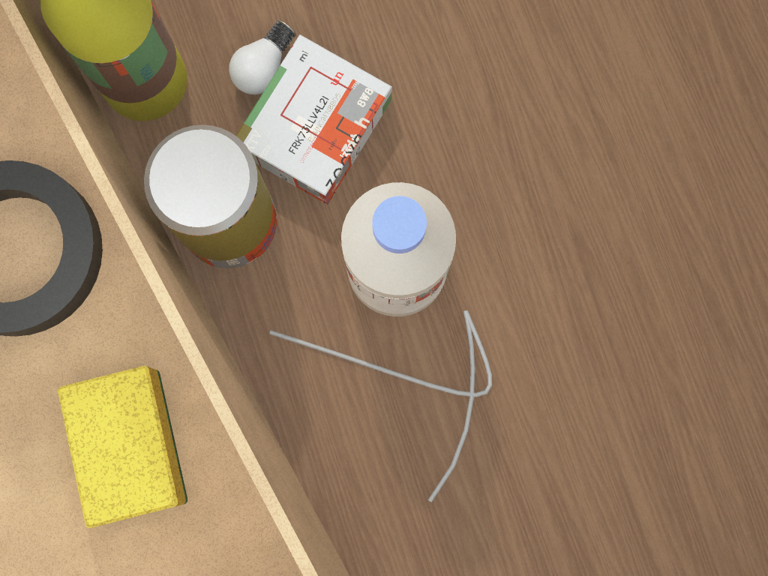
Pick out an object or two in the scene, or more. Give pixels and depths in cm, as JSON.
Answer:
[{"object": "box", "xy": [314, 118], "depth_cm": 73.5}, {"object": "can", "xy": [211, 196], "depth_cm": 63.2}]

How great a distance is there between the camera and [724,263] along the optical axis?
0.749 m

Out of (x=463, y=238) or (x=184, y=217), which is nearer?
(x=184, y=217)

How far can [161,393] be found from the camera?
2.375ft

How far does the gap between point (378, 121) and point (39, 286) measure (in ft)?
0.846

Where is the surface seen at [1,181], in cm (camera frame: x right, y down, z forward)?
(-25.5, -7.1, 73.2)

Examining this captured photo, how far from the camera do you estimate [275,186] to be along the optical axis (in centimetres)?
75.8

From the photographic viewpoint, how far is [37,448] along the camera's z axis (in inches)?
28.72

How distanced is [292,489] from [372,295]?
0.127m

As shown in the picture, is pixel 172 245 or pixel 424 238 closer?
pixel 424 238

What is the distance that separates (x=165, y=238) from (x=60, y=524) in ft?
0.656

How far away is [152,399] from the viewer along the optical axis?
697 millimetres

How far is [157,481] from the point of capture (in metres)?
0.689

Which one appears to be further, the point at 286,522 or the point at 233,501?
the point at 233,501

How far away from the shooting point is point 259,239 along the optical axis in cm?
71.1

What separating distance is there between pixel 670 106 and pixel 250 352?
33.7 cm

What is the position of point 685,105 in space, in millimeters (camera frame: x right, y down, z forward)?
(210, -127, 766)

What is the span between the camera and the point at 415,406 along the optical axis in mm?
736
